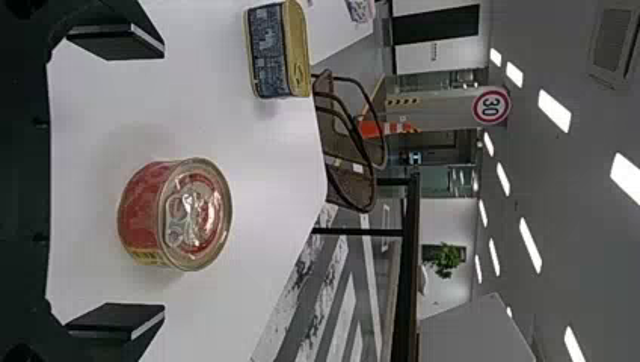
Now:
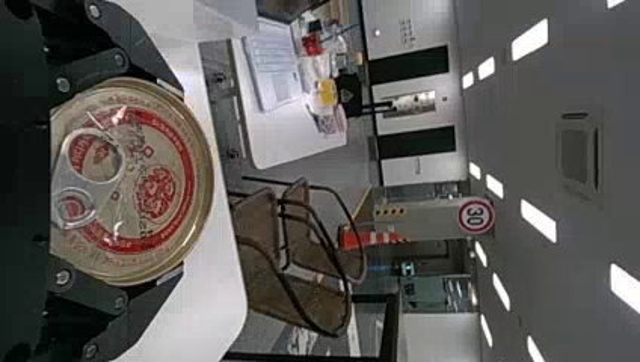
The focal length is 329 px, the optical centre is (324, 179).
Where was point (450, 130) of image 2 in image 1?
[474, 10]
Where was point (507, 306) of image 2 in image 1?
[507, 192]
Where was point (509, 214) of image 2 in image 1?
[525, 105]
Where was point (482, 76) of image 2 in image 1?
out of view
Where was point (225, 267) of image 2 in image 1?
[315, 152]
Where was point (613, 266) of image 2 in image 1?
[618, 155]
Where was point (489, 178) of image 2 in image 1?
[510, 66]
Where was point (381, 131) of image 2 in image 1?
[396, 12]
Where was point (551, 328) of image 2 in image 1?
[545, 210]
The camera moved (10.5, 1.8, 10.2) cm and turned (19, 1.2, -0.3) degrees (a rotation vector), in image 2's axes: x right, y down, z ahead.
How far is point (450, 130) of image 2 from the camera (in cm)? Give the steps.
Match in image 1: (474, 10)
Lens distortion: small
With the camera's turn undone = (474, 10) rotated by (-19, -1.2, 0.3) degrees = (452, 133)
Disparity in y = 133 − 130 = 3 px, too small to triangulate
Depth ≈ 823.9 cm
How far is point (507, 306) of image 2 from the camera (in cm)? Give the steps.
Match in image 1: (507, 192)
Lens distortion: small
With the camera's turn undone = (507, 192) rotated by (-19, -1.2, 0.3) degrees = (510, 307)
Disparity in x = 510 − 507 = 3 px, too small to triangulate
Depth ≈ 576.2 cm
